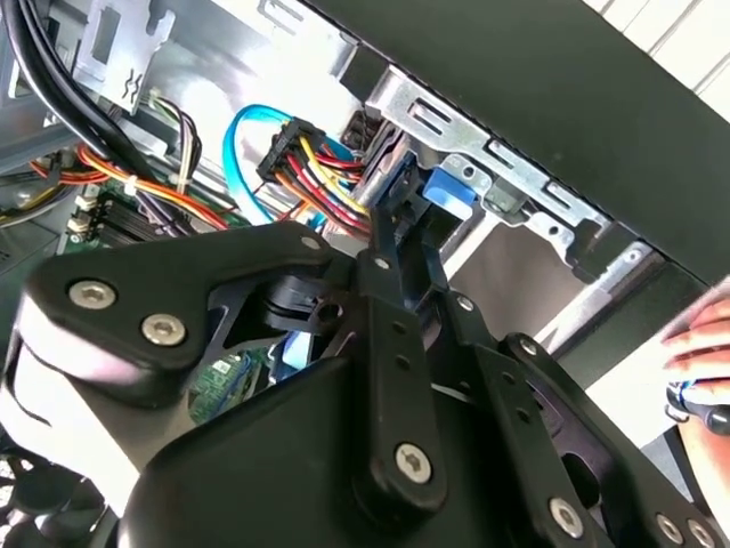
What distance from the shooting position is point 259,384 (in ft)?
1.088

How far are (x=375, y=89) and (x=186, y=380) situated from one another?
0.089 metres

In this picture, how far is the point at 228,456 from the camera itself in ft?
0.203

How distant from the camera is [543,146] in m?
0.122

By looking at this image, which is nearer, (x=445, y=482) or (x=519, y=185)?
(x=445, y=482)

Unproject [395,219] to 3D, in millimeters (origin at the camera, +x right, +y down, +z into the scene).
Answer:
(11, -18, 156)

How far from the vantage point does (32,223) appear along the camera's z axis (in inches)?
13.12

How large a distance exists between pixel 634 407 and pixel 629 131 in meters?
0.361

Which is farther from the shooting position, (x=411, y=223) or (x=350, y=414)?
(x=411, y=223)

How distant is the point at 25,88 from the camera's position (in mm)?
201

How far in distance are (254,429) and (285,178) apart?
0.346 ft

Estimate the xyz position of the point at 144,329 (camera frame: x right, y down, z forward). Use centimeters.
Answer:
(-3.4, 0.9, 6.9)

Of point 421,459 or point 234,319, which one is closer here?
point 421,459

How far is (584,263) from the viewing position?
0.145 meters

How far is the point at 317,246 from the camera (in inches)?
4.46

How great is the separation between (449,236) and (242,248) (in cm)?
8.5

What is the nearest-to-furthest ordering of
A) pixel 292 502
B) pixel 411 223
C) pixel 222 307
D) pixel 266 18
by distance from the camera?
pixel 292 502 < pixel 222 307 < pixel 266 18 < pixel 411 223

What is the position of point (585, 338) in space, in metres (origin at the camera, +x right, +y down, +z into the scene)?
(0.075, 0.023, 0.153)

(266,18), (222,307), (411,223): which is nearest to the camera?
(222,307)

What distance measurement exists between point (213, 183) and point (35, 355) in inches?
10.30

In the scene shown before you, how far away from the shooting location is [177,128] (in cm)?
29.2

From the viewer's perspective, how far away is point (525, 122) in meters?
0.119
